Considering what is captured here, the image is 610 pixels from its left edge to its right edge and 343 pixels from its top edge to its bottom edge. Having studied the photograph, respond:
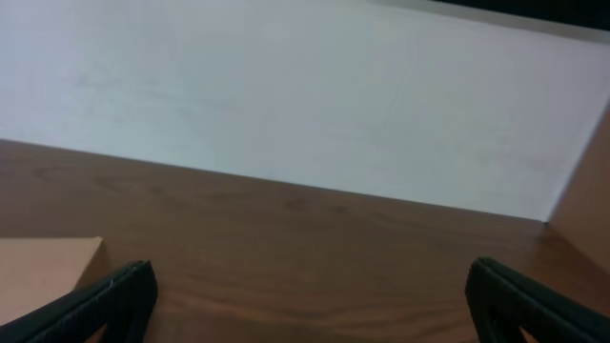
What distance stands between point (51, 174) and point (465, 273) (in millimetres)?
690

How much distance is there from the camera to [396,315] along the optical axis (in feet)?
1.192

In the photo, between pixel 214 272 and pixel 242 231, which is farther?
pixel 242 231

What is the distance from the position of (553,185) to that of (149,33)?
0.839 meters

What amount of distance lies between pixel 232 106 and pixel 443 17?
0.403 m

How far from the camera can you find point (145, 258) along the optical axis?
0.383m

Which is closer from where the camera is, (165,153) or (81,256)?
(81,256)

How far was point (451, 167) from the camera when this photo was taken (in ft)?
2.047

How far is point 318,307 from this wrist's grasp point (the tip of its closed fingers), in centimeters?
29.1

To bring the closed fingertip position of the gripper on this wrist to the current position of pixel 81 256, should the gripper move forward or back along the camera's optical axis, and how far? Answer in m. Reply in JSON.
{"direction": "forward", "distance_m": 0.140}

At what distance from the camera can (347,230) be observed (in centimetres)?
51.6

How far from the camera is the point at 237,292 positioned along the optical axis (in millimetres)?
357

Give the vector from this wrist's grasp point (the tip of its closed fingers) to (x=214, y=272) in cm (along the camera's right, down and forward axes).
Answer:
(-10.7, 9.2, 28.5)

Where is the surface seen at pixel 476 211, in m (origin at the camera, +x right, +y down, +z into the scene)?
(0.375, 0.088, 0.663)

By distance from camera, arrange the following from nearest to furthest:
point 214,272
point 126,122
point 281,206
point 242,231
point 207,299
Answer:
point 207,299 < point 214,272 < point 242,231 < point 281,206 < point 126,122

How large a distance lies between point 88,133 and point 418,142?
0.650 metres

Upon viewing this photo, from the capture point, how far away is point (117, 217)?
447 millimetres

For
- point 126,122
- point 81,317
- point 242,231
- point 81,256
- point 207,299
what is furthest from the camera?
point 126,122

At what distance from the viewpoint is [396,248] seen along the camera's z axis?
0.492m

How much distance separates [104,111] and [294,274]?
0.482 meters

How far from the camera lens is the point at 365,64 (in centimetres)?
55.1

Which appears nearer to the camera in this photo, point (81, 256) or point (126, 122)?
point (81, 256)

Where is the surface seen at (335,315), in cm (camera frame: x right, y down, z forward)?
(3.8, 16.5, 34.9)

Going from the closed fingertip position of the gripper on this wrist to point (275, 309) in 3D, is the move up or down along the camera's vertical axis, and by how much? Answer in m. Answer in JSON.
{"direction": "down", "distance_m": 0.121}

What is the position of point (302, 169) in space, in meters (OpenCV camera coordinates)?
(0.001, -0.002, 0.629)

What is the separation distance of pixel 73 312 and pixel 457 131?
2.118 feet

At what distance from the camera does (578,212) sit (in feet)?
1.971
